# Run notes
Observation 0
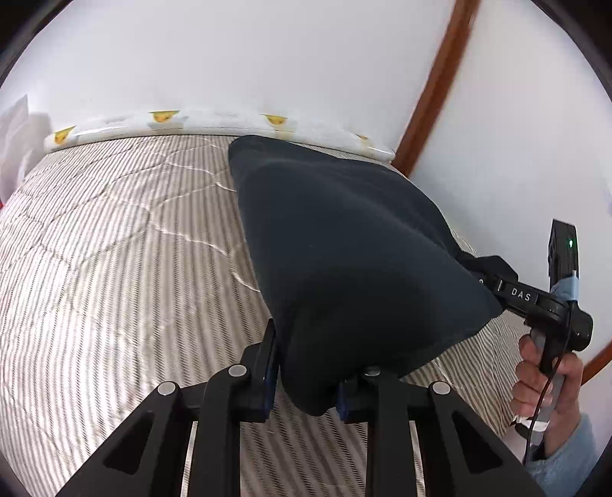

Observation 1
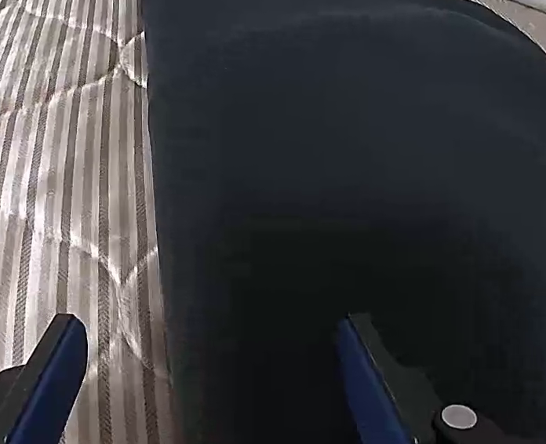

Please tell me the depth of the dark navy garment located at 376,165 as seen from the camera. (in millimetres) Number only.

147

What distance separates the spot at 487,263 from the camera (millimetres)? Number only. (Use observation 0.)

197

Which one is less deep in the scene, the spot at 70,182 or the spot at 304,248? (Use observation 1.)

spot at 304,248

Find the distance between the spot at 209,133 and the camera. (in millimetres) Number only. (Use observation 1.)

137

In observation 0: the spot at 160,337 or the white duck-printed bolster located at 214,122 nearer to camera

spot at 160,337

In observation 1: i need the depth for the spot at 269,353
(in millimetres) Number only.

109

